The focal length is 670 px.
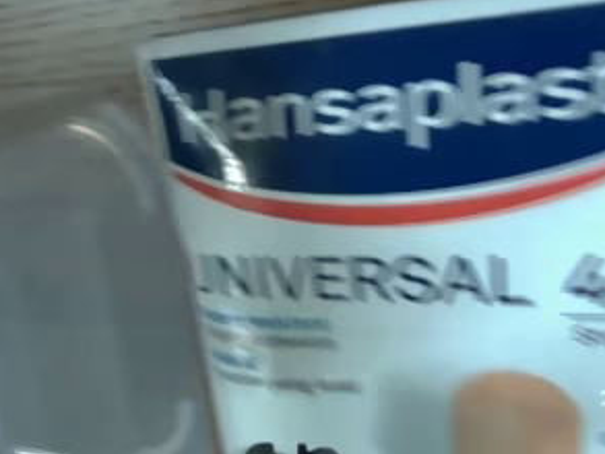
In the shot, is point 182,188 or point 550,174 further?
point 182,188

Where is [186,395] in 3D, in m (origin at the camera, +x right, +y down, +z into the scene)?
(-0.030, 0.044, 0.177)

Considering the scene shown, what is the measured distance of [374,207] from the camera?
0.309 ft

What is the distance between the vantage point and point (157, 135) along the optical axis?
0.106 m

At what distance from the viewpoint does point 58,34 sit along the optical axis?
0.507 feet

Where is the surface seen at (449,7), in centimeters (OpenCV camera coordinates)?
(1.9, -2.8, 8.4)

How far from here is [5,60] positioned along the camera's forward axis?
163 mm

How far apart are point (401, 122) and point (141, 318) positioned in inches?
4.26

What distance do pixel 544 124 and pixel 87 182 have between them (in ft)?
0.385

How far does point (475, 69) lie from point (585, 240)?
0.086 feet

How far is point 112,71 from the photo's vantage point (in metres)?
0.153

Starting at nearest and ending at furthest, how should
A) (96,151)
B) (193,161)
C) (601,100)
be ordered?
(601,100)
(193,161)
(96,151)

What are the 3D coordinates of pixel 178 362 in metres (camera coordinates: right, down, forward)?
(-0.032, 0.035, 0.173)

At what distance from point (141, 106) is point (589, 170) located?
0.102m

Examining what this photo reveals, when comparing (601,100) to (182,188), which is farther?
(182,188)

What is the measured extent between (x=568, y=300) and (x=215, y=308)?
0.178 ft

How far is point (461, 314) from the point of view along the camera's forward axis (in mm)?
95

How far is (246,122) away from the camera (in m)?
0.098

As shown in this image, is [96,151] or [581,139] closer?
[581,139]

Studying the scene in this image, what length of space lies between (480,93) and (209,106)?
0.129 feet

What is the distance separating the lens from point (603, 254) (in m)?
0.086

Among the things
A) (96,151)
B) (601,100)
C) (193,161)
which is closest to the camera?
(601,100)

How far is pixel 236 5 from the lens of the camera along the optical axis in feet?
0.447
